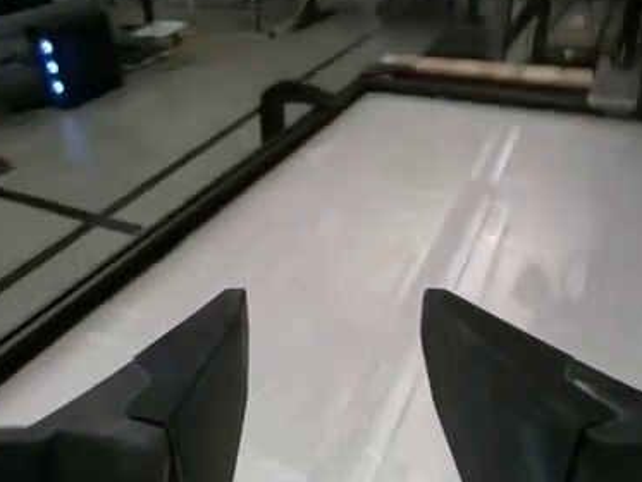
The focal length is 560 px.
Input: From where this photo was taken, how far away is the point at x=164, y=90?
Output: Approximately 339.6 centimeters
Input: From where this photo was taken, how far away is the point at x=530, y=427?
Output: Approximately 7.0 centimeters
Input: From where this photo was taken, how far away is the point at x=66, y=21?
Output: Approximately 303.7 centimeters
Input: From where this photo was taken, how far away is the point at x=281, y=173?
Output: Approximately 57.9 centimeters
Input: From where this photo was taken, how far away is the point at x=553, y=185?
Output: Approximately 53.5 centimeters
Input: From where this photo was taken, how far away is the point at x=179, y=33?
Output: Approximately 410.7 centimeters
